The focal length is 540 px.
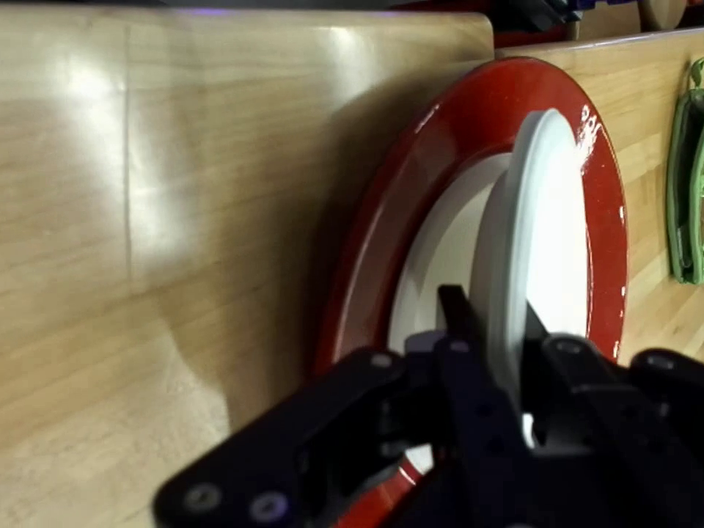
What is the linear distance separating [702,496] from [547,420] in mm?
52

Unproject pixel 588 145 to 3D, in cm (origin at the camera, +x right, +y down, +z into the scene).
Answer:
(12.4, -6.2, 27.6)

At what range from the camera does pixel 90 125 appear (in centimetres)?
13.3

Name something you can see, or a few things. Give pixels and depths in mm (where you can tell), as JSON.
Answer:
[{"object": "white plate", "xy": [555, 220]}, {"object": "large red plate", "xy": [377, 243], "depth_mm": 172}]

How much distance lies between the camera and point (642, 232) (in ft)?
1.356

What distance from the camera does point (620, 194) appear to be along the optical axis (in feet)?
1.008

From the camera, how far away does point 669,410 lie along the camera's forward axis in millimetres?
108

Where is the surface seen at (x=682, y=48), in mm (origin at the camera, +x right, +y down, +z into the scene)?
(269, -176, 423)

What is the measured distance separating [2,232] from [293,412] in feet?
0.256

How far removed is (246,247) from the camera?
16.7 cm

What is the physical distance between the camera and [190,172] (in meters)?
0.152

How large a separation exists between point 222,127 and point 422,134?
65 mm

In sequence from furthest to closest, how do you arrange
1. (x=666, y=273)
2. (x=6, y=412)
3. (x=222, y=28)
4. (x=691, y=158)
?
(x=666, y=273) > (x=691, y=158) > (x=222, y=28) > (x=6, y=412)

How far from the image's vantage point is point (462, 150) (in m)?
0.203

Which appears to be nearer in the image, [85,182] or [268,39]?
[85,182]

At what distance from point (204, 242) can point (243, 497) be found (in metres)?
0.089

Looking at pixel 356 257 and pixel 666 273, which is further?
pixel 666 273

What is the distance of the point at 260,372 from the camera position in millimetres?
175
